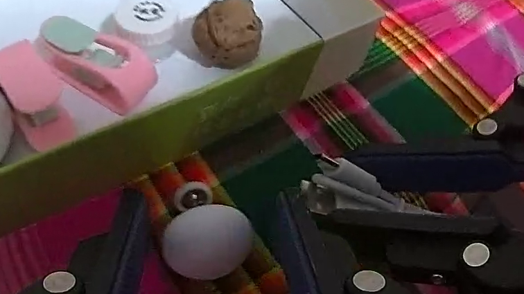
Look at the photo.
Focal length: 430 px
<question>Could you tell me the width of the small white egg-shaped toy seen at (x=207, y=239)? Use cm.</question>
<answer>2.7 centimeters</answer>
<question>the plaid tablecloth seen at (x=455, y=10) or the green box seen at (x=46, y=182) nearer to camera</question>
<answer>The green box</answer>
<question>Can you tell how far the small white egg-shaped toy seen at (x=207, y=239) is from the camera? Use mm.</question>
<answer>113 millimeters</answer>
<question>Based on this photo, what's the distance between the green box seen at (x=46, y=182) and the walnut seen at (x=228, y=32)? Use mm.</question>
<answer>88 millimeters</answer>
